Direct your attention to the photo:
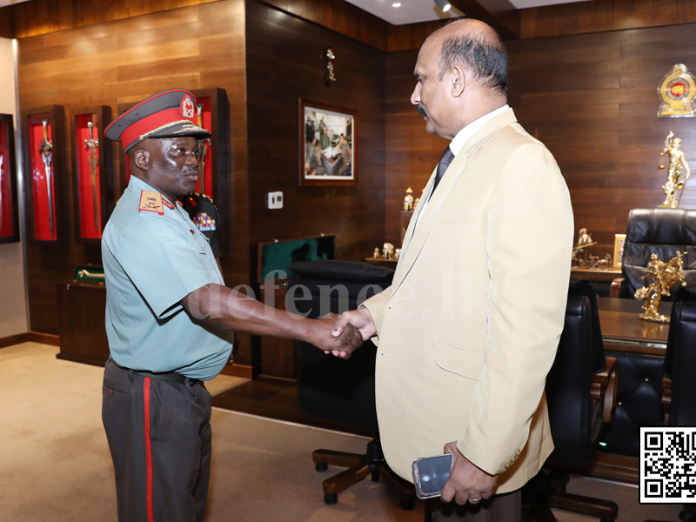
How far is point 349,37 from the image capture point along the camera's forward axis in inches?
227

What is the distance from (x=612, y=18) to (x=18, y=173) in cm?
561

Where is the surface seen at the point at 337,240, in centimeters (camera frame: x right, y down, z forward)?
(-10, -20, 576)

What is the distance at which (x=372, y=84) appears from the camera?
6.33 m

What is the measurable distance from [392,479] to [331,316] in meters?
1.05

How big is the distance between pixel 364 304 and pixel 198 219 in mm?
2251

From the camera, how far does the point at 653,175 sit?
5.54m

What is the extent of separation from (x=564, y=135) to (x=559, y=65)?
0.66 m

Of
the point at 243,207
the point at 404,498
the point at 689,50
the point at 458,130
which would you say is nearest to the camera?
the point at 458,130

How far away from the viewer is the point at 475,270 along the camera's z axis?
121cm

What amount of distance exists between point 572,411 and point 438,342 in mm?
1163

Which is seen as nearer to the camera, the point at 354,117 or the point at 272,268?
the point at 272,268

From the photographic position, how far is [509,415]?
1.14 meters

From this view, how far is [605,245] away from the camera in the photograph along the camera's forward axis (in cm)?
575

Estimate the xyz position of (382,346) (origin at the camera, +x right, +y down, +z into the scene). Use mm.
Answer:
(79, 198, 1392)

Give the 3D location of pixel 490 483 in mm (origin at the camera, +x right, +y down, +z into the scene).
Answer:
(282, 440, 1196)

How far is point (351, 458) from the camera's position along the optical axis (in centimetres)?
293

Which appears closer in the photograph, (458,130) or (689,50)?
(458,130)

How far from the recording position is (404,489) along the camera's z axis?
2600 mm

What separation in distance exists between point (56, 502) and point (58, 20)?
4.20 metres

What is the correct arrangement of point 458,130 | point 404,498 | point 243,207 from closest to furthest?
point 458,130, point 404,498, point 243,207

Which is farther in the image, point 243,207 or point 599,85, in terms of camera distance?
point 599,85

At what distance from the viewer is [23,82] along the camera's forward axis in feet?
17.9
